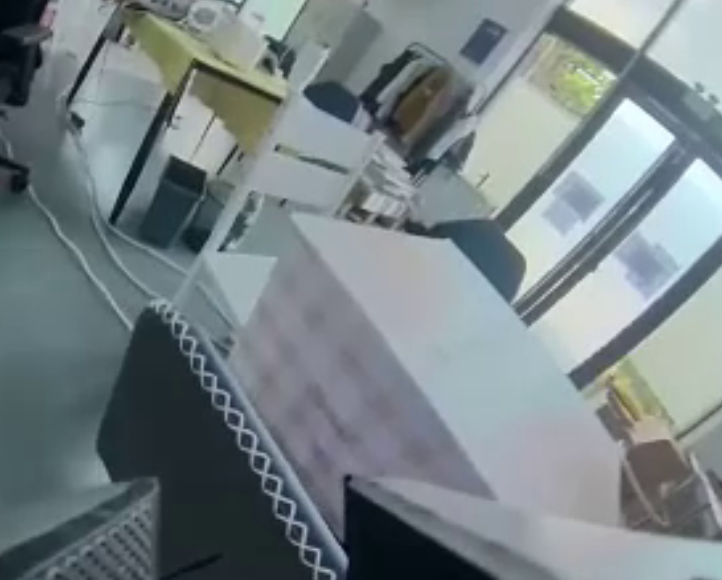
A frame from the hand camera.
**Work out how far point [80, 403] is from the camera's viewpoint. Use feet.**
2.8ft

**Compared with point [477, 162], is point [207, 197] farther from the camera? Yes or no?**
no

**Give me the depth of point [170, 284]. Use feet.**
4.5ft

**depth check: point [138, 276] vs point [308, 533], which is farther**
point [138, 276]

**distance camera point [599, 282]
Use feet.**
11.7ft

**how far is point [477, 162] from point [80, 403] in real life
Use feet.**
13.5ft

